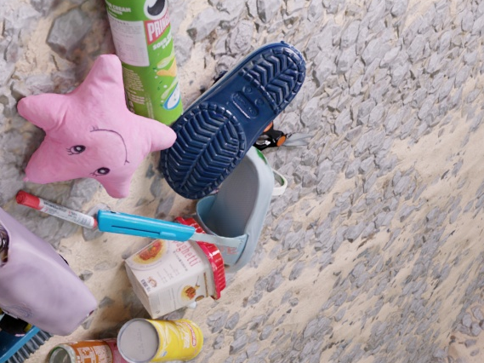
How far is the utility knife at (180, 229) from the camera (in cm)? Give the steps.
Opposite edges: (95, 220), (244, 244)
True span parallel to the image plane ~ 21.2 cm
Span in pixels = sqrt((244 - 95)**2 + (244 - 220)**2) = 151 px
Focal length ~ 780 px
Distance = focal length * true span / span in pixels = 780 * 21.2 / 151 = 109.5 cm
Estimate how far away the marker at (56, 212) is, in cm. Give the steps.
Opposite edges: (15, 195), (97, 225)
True span parallel to the image plane ~ 11.1 cm
Span in pixels = sqrt((97 - 15)**2 + (225 - 195)**2) = 87 px
Distance = focal length * true span / span in pixels = 780 * 11.1 / 87 = 99.5 cm
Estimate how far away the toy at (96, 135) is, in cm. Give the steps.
Opposite edges: (17, 104), (176, 137)
True span parallel to the image plane ~ 19.1 cm
Span in pixels = sqrt((176 - 17)**2 + (137 - 104)**2) = 162 px
Distance = focal length * true span / span in pixels = 780 * 19.1 / 162 = 92.0 cm
